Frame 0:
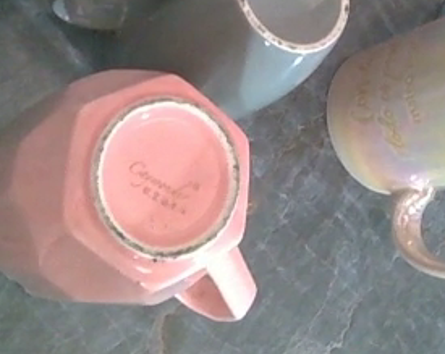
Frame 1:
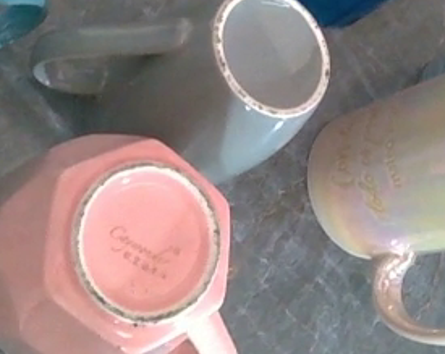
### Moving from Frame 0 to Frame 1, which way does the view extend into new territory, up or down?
up

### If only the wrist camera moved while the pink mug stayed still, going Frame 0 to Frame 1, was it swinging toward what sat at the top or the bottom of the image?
the top

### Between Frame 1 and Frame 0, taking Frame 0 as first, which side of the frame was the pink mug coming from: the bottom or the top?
the top

